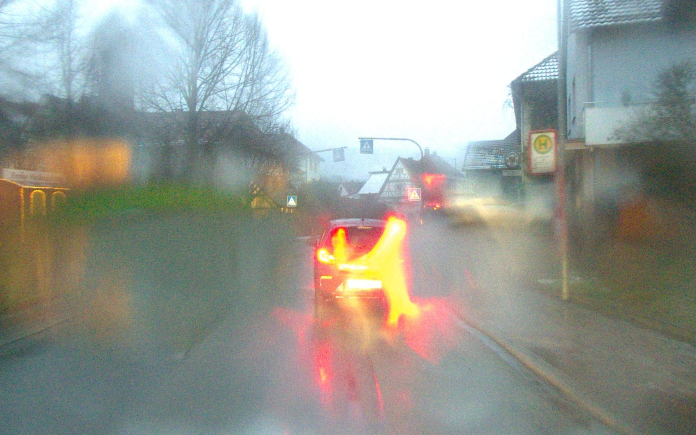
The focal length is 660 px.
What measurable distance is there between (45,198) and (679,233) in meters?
16.5

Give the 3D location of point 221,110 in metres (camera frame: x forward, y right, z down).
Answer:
(23.53, -4.53, -3.64)

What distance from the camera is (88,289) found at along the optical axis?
12695 mm

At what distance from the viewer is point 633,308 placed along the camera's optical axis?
9501mm

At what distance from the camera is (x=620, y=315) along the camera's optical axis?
973cm

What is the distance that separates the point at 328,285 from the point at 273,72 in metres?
16.9

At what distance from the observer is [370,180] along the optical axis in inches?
1623

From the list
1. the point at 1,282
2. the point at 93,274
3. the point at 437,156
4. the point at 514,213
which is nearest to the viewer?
the point at 1,282

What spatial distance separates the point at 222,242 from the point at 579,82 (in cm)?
1383

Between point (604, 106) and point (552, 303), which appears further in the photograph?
point (604, 106)

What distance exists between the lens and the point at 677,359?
274 inches

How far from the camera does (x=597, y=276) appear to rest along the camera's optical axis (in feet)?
42.9

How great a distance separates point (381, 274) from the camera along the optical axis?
1008cm

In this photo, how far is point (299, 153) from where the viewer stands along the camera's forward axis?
1635 inches

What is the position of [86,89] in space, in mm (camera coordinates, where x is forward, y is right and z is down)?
(15144, -6028, -2820)

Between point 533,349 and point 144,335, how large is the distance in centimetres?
480

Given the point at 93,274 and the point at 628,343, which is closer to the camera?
the point at 628,343

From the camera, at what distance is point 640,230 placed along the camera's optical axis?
18090 millimetres

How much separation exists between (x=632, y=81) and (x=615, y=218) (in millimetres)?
4268

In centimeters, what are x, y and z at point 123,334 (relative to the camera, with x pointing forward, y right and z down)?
(846, -288, 143)

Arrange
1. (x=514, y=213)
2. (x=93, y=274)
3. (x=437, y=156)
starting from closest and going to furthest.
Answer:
(x=93, y=274) → (x=514, y=213) → (x=437, y=156)

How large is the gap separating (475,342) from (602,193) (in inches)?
521

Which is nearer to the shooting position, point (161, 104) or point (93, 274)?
point (93, 274)
